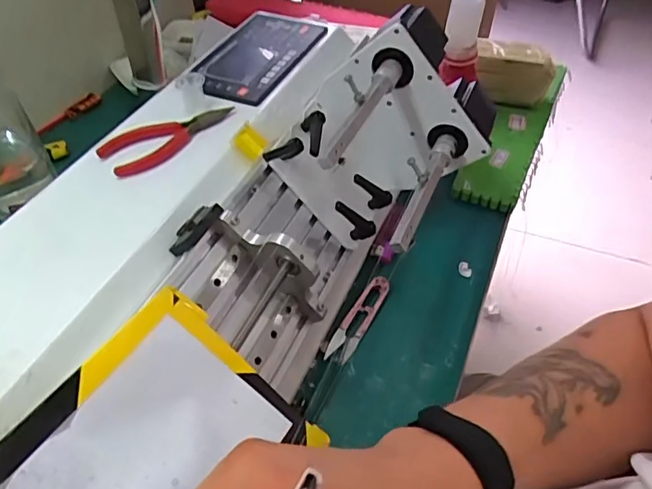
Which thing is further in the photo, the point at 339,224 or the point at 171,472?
the point at 339,224

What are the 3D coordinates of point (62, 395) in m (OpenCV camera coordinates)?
(-0.143, 0.082, 0.291)

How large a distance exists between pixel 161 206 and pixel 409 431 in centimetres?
25.0

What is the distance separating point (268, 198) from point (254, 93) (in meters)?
0.125

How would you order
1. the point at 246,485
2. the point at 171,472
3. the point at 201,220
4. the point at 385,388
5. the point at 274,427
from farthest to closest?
the point at 385,388 > the point at 201,220 > the point at 274,427 > the point at 171,472 > the point at 246,485

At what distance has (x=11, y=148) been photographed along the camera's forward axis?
56.7cm

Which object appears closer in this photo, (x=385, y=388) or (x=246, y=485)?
(x=246, y=485)

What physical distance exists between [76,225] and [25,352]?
0.105 metres

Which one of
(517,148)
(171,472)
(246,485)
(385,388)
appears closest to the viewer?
(246,485)

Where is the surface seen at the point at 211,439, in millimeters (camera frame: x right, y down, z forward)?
(-68, 116, 317)

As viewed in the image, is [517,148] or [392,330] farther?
[517,148]

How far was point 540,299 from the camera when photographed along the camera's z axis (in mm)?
1569

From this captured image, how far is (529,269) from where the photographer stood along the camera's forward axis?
1.587 m

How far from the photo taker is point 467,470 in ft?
0.898

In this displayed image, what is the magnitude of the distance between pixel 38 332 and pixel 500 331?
1.223 meters

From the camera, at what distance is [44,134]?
0.717 m

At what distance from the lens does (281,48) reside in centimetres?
56.1

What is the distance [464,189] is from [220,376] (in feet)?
1.295

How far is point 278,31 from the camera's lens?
59.4 centimetres

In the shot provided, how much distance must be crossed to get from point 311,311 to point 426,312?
0.444ft

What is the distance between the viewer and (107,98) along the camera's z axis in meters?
0.757

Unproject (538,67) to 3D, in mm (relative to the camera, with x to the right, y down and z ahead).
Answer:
(284, -236, 716)

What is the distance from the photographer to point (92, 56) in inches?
29.86
